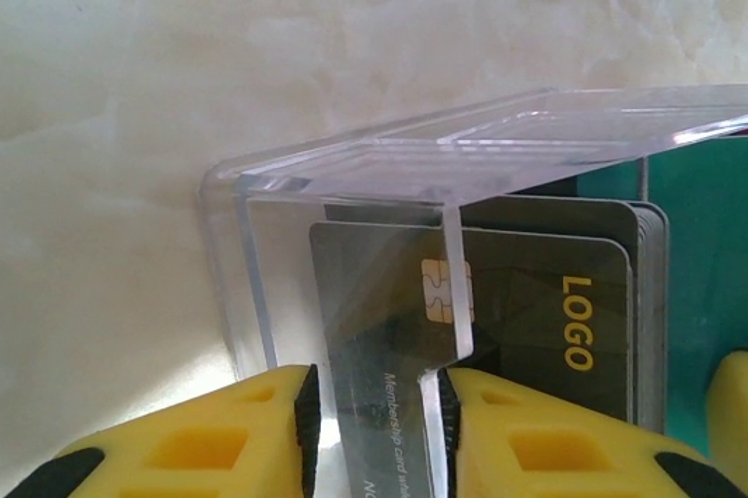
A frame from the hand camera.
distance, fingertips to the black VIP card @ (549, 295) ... 3.4 cm
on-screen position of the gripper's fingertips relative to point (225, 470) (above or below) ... above
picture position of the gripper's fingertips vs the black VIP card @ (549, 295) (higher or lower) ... lower
